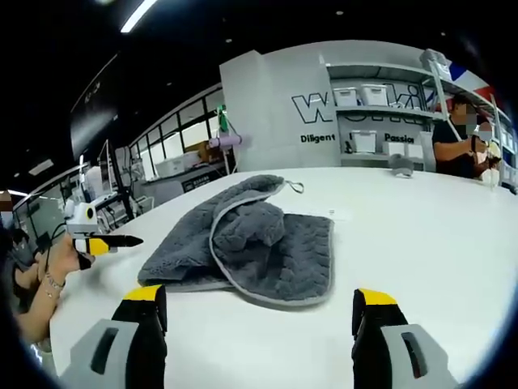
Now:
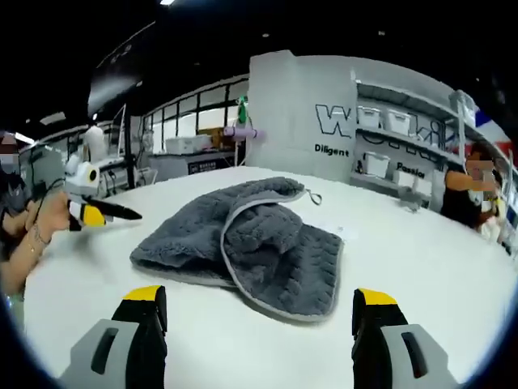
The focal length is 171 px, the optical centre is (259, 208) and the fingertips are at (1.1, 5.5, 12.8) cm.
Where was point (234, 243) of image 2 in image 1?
[222, 246]
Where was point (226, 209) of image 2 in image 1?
[212, 217]
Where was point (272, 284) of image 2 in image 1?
[267, 277]
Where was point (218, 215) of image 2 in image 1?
[208, 224]
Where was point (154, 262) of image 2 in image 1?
[158, 279]
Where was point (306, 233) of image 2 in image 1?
[295, 223]
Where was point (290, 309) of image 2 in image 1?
[286, 296]
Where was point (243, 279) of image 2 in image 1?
[238, 277]
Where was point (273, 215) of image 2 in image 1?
[252, 213]
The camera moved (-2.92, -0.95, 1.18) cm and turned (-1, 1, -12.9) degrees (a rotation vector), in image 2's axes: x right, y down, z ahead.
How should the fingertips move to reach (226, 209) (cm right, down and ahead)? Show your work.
Same point in image 1: (212, 217)
Lens distortion: small
Without the rotation = (212, 217) rotated by (1, -1, 12.9) degrees = (208, 203)
Disparity in x = 208 - 226 = -18 px
Pixels from centre = 208 - 259 = -51 px
Depth = (focal length × move right - pixels from centre × move ahead) / disparity = (171 × (-2.92) - (-51) × 1.18) / (-18) = (-499.32 - (-60.18)) / (-18) = -439.14 / (-18) = 24.4 cm
Right of the camera = (x - centre x) × depth / focal length = (226 - 259) × 24.4 / 171 = -4.7 cm
Down from the camera = (y - centre y) × depth / focal length = (209 - 208) × 24.4 / 171 = 0.1 cm
Offset = (right, down, depth) - fingertips = (-4.7, 0.1, 24.4) - (1.1, 5.5, 12.8) = (-5.8, -5.4, 11.6) cm
Between the fingers? no
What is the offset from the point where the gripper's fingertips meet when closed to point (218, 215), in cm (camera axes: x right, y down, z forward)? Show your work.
Same point in image 1: (208, 224)
Lens distortion: too large to triangulate
Depth by eye ≈ 24.9 cm
Right of the camera = (x - centre x) × depth / focal length = (218 - 259) × 24.9 / 171 = -6.0 cm
Down from the camera = (y - centre y) × depth / focal length = (215 - 208) × 24.9 / 171 = 1.0 cm
Offset = (right, down, depth) - fingertips = (-6.0, 1.0, 24.9) - (1.1, 5.5, 12.8) = (-7.1, -4.5, 12.1) cm
Between the fingers? no
